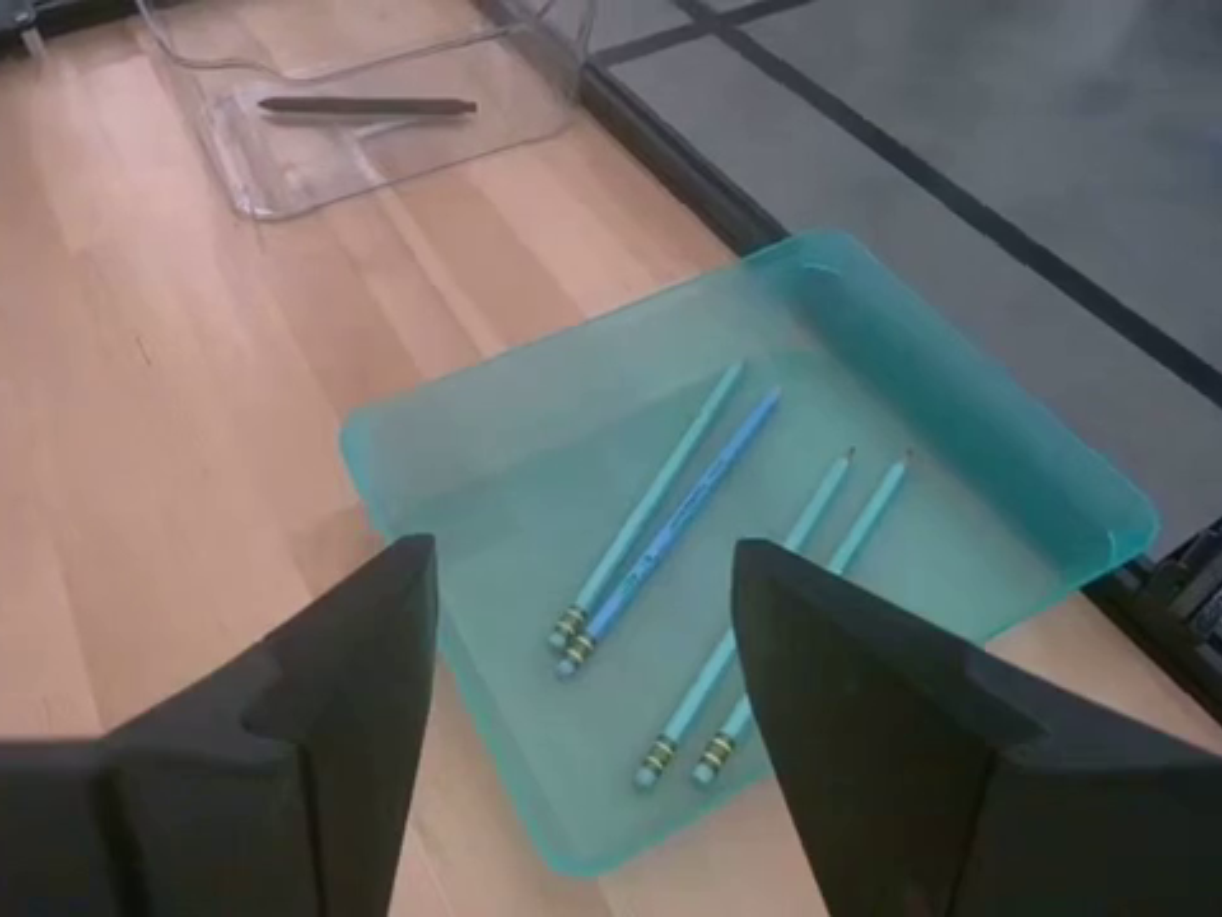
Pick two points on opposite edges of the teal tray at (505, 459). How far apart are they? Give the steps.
Physical size ≈ 25.6 cm
Opposite edges: (448, 661), (979, 353)
Size in pixels = √((979 - 448)² + (661 - 353)²) = 614 px
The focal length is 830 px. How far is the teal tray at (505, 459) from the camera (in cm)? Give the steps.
Distance = focal length × physical size / size in pixels = 830 × 25.6 / 614 = 34.6 cm
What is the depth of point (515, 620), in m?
0.340
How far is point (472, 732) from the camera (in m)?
0.314
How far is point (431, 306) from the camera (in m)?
0.444
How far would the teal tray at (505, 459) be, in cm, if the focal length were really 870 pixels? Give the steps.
Distance = focal length × physical size / size in pixels = 870 × 25.6 / 614 = 36.3 cm
